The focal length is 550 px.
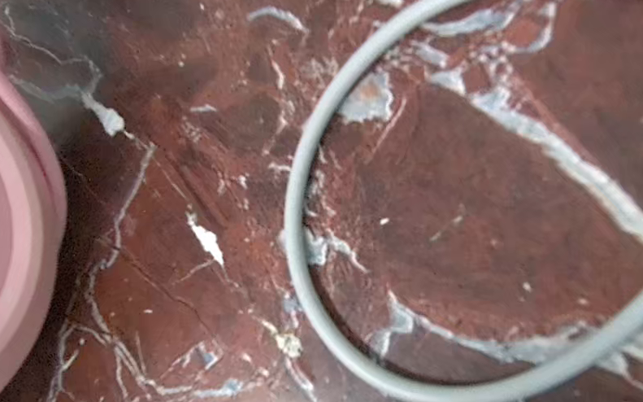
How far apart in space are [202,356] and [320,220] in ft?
0.140

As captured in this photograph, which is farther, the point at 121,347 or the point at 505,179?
the point at 121,347

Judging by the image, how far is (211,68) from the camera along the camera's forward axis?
5.69 inches

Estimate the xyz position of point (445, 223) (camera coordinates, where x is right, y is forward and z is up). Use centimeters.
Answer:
(2.4, 10.6, -0.5)

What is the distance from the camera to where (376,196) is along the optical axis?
4.49 inches

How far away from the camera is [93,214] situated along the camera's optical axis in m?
0.157

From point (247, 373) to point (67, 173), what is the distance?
0.084 metres

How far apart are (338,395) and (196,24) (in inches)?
3.77

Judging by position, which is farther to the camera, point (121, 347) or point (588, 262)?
point (121, 347)

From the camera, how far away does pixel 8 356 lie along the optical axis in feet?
0.424

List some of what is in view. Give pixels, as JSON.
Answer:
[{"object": "white cable", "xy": [297, 217]}]

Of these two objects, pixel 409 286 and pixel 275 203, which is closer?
pixel 409 286

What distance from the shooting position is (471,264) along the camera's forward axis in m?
0.102

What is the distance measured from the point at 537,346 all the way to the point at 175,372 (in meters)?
0.085

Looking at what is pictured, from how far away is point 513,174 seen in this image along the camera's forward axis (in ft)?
0.332

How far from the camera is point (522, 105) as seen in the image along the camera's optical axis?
4.05 inches

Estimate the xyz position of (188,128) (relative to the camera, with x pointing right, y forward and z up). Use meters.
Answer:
(-0.034, 0.145, 0.016)

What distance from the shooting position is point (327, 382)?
112 millimetres
